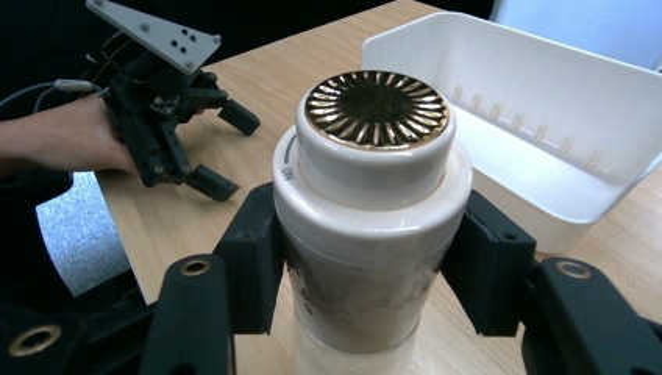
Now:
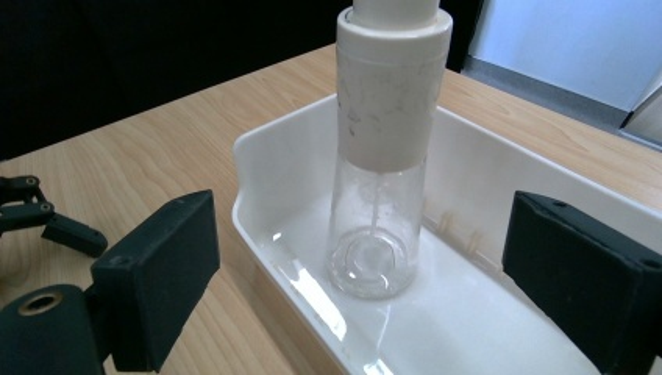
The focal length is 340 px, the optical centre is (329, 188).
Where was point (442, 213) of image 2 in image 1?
[492, 104]
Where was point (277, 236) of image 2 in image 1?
hidden
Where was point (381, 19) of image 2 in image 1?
out of view
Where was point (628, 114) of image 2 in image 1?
hidden
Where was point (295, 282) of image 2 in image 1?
hidden
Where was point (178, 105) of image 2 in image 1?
[269, 48]
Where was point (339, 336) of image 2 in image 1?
hidden
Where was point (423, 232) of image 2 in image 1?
[478, 119]
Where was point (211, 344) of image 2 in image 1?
hidden
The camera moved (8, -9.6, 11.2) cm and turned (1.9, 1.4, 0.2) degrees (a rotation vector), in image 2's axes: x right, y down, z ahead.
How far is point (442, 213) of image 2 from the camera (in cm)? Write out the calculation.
Same point in image 1: (492, 104)
Lens distortion: small
Corrected for the turn = (492, 104) rotated by (-1.9, -1.4, -0.2) degrees = (480, 116)
Disparity in y = 116 - 213 = -97 px
Pixels from centre = 116 - 188 = -72 px
Depth = (focal length * move down - pixels from centre * move ahead) / disparity = (340 * (-9.6) - (-72) * 11.2) / (-97) = (-3264 - (-806.4)) / (-97) = -2457.6 / (-97) = 25.3 cm
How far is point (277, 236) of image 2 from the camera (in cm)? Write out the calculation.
Same point in image 1: hidden, so can't triangulate
Depth ≈ 26.2 cm
